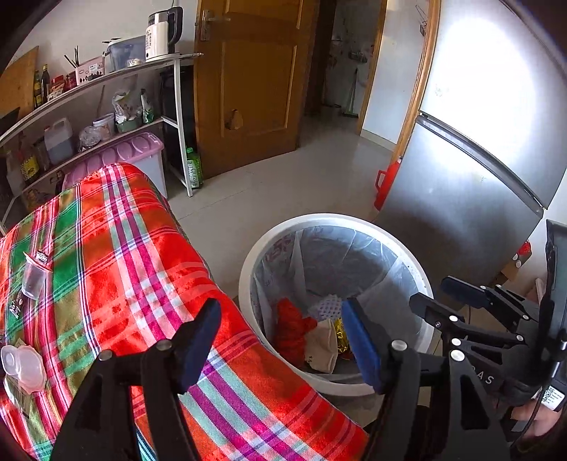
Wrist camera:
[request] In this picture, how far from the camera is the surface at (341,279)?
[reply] 14.7 inches
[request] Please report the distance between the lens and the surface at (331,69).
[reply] 88.0 inches
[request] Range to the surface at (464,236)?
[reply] 18.7 inches
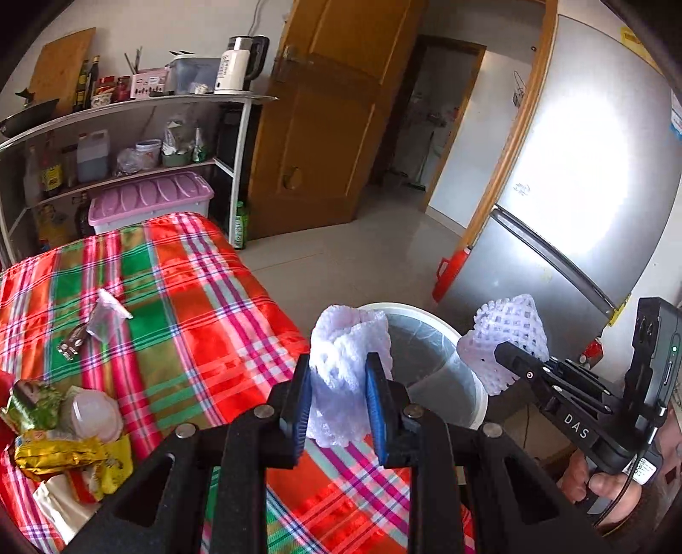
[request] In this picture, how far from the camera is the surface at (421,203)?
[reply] 98.7 inches
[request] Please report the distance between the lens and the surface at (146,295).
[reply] 9.3 inches
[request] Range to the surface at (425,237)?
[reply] 78.3 inches
